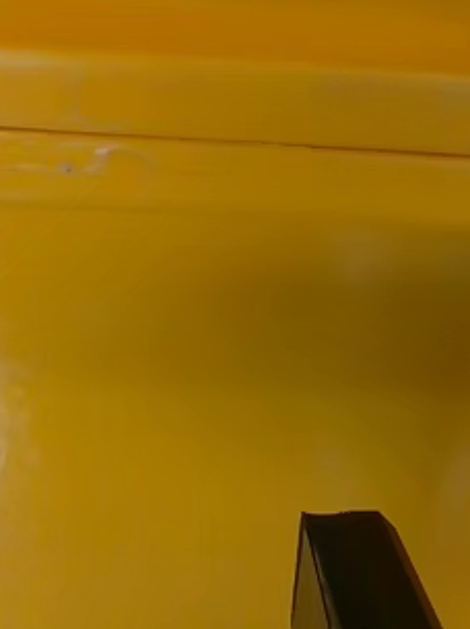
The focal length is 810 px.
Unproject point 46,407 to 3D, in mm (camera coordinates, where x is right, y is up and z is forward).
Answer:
(-57, -28, 248)

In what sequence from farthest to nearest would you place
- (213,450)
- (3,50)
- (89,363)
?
(213,450), (89,363), (3,50)

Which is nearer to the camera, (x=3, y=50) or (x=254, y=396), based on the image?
(x=3, y=50)

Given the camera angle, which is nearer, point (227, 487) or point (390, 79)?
point (390, 79)

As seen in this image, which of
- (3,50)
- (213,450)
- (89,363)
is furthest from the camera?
(213,450)

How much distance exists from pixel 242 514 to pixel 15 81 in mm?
183

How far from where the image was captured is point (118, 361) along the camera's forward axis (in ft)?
0.800

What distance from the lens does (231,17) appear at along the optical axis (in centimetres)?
17.2

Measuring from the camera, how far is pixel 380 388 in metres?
0.263

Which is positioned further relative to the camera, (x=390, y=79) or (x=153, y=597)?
(x=153, y=597)

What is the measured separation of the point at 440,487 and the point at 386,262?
87mm

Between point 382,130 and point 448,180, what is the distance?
0.017 m

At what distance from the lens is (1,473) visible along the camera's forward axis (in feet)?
0.848

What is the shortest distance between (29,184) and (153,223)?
7.9cm

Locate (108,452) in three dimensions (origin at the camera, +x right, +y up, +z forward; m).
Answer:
(-0.040, -0.042, 0.260)

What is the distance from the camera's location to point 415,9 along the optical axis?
0.654ft

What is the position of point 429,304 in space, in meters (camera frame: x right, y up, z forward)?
(0.056, 0.004, 0.249)

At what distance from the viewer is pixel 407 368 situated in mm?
260

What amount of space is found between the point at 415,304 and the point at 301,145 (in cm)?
11.0

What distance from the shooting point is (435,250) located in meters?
0.240

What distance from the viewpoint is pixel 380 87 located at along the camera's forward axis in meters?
0.147

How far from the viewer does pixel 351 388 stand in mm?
261
